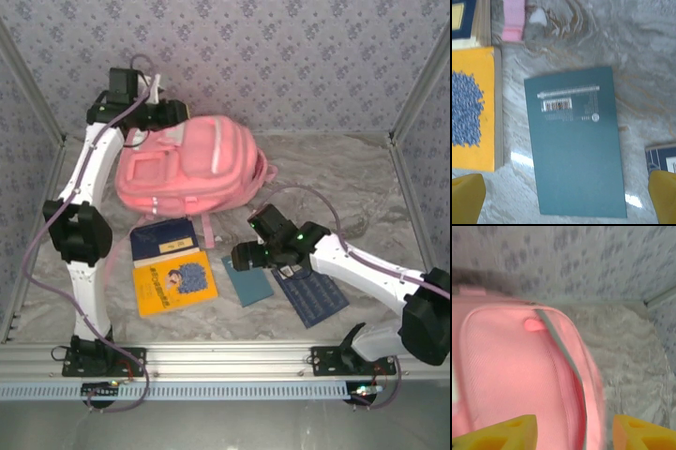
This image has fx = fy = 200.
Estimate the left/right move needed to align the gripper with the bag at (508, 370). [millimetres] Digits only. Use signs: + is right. -73
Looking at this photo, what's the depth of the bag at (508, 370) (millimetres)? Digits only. 224
